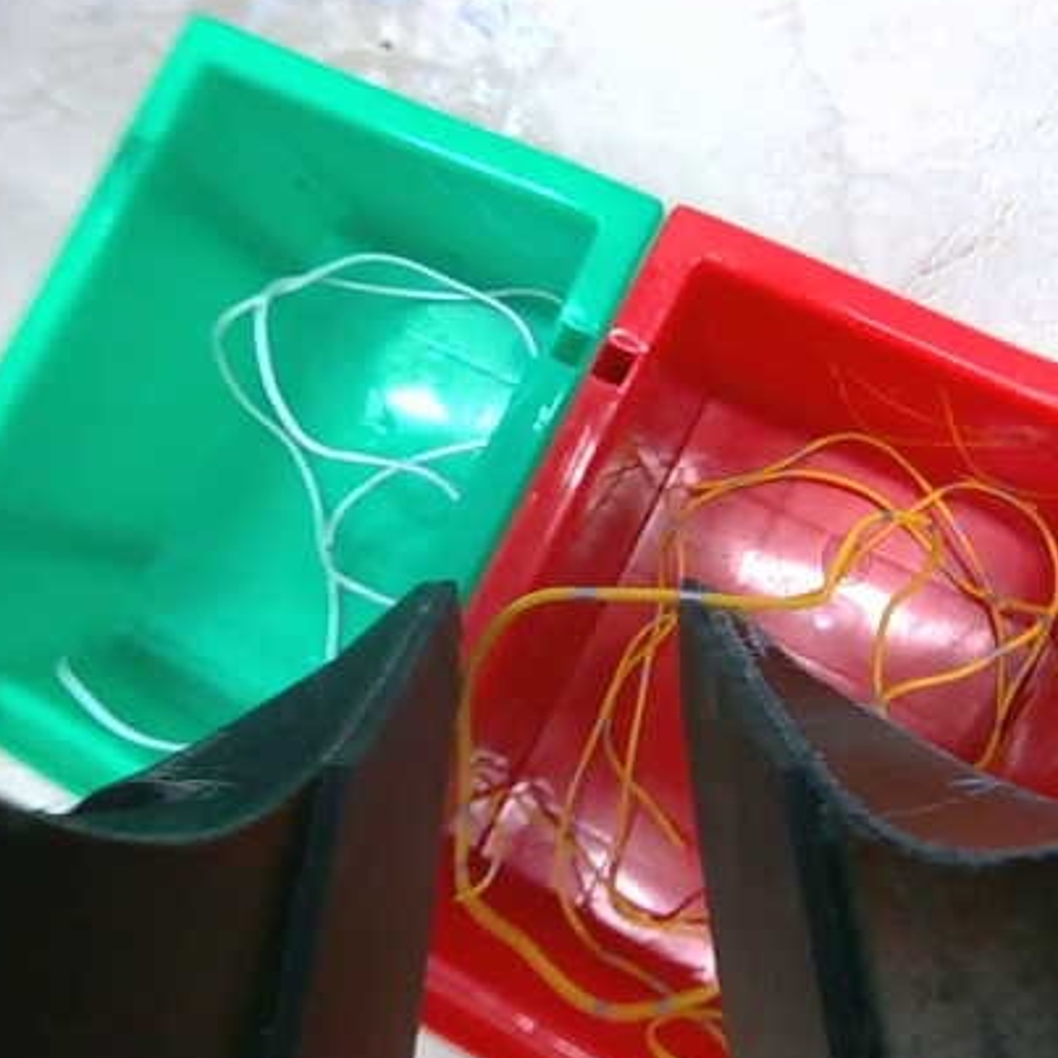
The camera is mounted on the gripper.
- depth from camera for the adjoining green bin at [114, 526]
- 10.2 in
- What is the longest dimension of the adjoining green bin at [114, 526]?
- 7.0 in
